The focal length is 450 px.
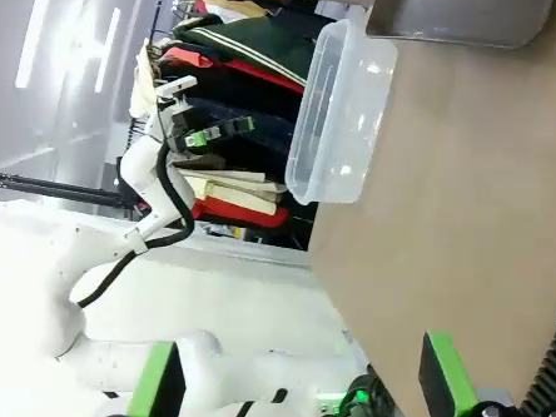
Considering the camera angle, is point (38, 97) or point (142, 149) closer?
point (142, 149)

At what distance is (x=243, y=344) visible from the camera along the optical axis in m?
2.060

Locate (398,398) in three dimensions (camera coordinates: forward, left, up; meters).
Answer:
(0.525, -0.152, -0.242)

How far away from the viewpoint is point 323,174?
28.97 inches

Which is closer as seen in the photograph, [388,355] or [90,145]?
[388,355]

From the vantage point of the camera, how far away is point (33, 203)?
7.480 ft

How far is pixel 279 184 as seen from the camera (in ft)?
7.023

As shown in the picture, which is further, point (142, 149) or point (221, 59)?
point (221, 59)

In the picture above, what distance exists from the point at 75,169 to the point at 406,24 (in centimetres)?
523.8

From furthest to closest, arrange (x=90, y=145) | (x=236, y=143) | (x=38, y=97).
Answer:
1. (x=90, y=145)
2. (x=38, y=97)
3. (x=236, y=143)

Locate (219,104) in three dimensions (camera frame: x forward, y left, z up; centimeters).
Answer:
(188.7, 25.0, 44.4)

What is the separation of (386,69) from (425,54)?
0.320 feet

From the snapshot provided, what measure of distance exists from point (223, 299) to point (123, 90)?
17.706 ft

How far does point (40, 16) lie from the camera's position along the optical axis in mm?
2915

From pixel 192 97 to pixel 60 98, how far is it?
278.8 centimetres

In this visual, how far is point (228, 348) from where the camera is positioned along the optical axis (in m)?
2.051

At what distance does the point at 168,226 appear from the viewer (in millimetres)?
944

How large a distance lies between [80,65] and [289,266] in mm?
3507

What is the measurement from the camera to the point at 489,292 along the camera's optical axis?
1.323 ft

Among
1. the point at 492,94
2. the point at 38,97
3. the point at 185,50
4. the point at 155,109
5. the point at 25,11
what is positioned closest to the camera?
the point at 492,94

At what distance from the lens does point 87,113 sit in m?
5.071

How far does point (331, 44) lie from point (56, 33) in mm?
3519

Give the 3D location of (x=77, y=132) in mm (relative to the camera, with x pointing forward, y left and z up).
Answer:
(4814, 2320, 885)
